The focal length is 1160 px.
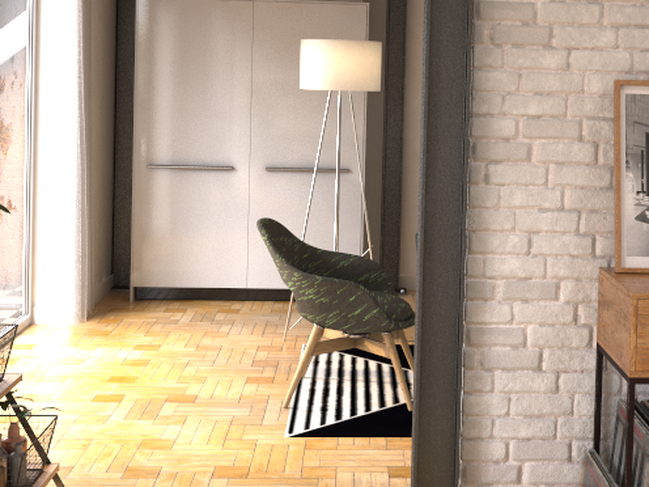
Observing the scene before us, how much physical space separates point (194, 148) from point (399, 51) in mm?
1582

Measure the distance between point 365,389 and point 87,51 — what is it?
276cm

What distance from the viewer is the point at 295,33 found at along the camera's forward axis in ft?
24.8

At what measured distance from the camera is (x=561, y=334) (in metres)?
3.58

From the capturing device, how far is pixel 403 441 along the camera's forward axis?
4960 mm

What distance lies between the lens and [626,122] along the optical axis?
342 centimetres

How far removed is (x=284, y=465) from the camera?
4682mm

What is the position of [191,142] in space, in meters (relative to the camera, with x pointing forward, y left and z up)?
(7.69, 0.86, 0.67)

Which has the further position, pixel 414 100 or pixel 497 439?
pixel 414 100

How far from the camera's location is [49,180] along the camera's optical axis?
706cm

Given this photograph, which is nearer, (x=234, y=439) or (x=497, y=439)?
(x=497, y=439)

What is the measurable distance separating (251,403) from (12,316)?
1938 mm

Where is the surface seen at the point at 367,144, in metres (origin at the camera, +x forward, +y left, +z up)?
(8.23, -0.30, 0.70)

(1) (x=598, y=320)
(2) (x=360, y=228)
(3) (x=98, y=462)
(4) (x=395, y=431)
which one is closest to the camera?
(1) (x=598, y=320)

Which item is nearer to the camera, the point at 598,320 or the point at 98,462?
the point at 598,320

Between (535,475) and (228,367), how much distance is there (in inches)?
110

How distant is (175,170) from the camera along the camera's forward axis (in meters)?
7.71

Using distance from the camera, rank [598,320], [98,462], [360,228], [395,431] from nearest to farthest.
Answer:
[598,320]
[98,462]
[395,431]
[360,228]

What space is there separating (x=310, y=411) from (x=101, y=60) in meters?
3.29

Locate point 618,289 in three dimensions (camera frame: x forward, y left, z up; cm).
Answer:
(325, -83, -13)

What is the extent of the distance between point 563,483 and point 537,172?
98cm

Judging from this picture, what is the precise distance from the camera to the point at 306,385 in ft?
19.1

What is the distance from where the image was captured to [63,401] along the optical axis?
5567 millimetres
